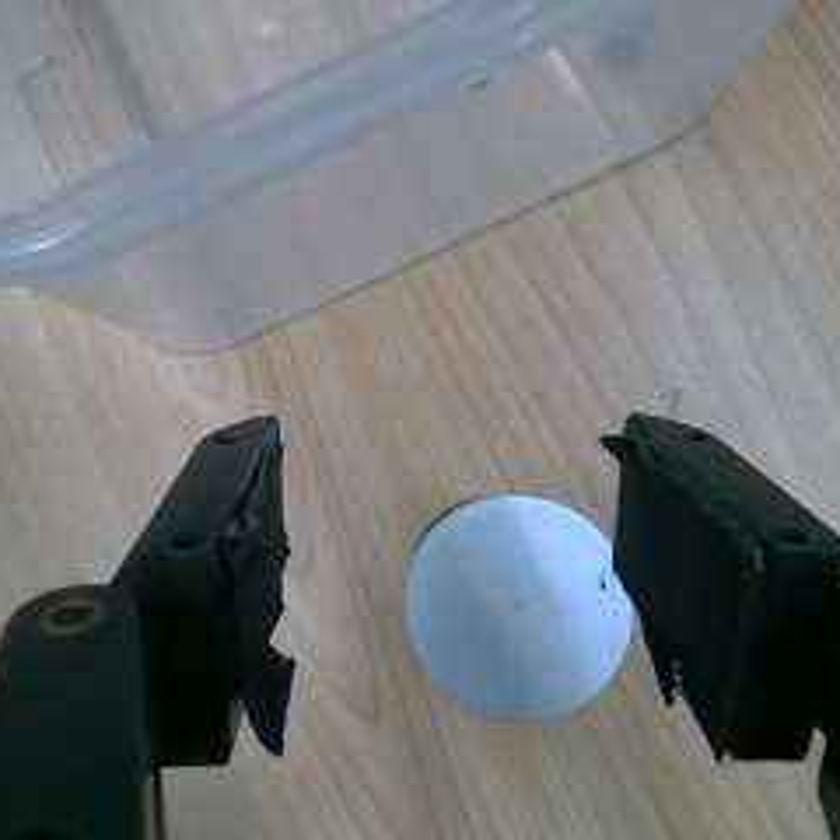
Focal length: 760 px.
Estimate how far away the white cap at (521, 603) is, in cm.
13.4
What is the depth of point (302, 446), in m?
0.19
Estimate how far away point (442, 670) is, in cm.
13.5
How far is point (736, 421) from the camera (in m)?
0.19
